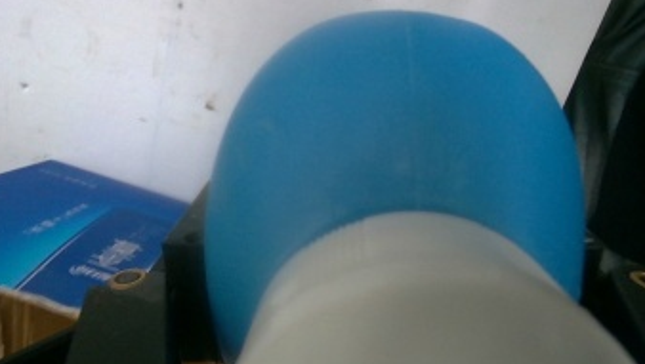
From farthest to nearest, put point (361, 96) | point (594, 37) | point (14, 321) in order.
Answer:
point (594, 37) > point (14, 321) > point (361, 96)

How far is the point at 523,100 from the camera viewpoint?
8.3cm

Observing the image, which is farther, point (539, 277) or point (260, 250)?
point (260, 250)

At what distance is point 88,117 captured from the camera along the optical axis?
1.111 ft

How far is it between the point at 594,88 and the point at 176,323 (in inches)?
18.70

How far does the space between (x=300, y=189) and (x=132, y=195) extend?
29.6 cm

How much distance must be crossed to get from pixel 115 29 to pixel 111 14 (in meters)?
0.011

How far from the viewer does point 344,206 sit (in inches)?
2.98

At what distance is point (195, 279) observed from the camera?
0.300 feet

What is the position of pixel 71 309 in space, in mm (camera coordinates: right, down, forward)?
(-122, 62, 199)

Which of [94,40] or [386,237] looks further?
[94,40]

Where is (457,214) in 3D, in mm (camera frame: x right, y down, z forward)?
(24, 6, 74)

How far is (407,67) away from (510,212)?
0.111 feet

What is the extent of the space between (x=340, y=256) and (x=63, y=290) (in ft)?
0.671

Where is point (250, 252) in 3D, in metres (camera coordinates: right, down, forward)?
(-0.014, 0.014, 0.082)

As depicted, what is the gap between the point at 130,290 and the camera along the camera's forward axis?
0.080 meters

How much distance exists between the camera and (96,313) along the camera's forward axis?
73 mm

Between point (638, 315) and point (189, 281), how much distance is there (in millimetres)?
87

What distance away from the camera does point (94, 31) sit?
0.318m

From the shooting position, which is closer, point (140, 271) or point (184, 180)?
point (140, 271)

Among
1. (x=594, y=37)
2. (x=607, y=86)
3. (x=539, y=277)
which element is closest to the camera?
(x=539, y=277)

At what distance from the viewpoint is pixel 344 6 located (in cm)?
29.9

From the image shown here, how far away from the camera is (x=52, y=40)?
12.72 inches
